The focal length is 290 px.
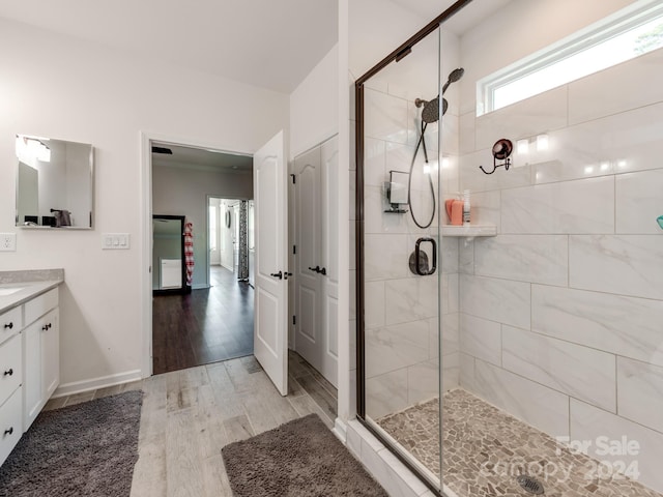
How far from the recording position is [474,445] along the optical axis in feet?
5.37

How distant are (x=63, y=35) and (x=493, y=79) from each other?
3.14 metres

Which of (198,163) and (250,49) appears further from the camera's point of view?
(198,163)

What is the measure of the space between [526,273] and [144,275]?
285 cm

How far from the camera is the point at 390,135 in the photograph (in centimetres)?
178

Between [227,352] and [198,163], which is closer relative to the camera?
[227,352]

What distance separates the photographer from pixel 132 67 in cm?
237

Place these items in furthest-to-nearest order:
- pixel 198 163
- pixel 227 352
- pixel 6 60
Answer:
pixel 198 163
pixel 227 352
pixel 6 60

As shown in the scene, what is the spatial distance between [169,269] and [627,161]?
6673 mm

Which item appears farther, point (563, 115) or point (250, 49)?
point (250, 49)

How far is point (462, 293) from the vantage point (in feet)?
7.11

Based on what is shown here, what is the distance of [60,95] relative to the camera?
215 cm

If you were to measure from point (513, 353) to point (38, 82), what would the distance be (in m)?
3.81

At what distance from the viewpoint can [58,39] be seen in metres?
2.15

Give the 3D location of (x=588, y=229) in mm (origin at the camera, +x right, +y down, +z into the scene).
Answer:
(1365, -102, 1530)

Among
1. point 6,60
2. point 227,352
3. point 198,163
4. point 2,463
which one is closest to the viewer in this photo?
point 2,463

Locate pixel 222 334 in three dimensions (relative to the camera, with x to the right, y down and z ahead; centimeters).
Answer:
(-132, 104, 348)

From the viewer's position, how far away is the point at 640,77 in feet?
4.40

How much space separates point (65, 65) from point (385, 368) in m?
3.17

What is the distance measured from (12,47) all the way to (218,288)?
499 centimetres

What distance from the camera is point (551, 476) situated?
1.43m

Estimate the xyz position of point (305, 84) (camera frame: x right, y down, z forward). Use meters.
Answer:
(-0.25, -1.58, 2.77)

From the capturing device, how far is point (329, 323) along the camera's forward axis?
2.38 meters
